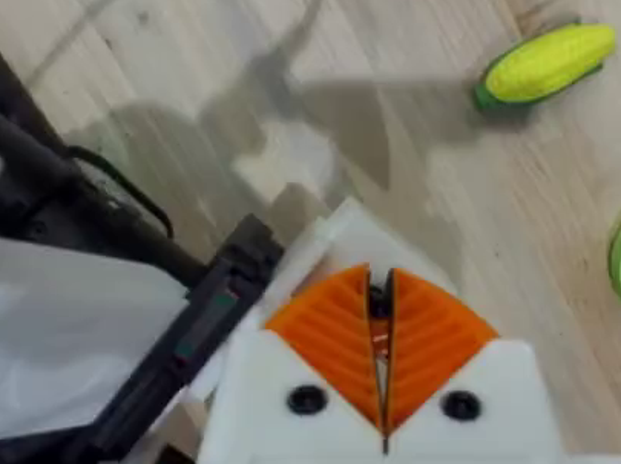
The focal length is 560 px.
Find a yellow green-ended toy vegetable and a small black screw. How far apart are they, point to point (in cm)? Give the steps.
Yellow green-ended toy vegetable: pixel (552, 60), depth ~ 32.7 cm
Small black screw: pixel (460, 401), depth ~ 12.5 cm
Offset in the image plane ~ 16.9 cm
Depth offset = 32.7 - 12.5 = 20.2 cm
Total distance = sqrt(offset in the image plane**2 + depth offset**2) = sqrt(16.9**2 + 20.2**2) = 26.3 cm
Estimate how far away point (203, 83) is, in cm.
35.2
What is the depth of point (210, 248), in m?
0.379
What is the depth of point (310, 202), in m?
0.373
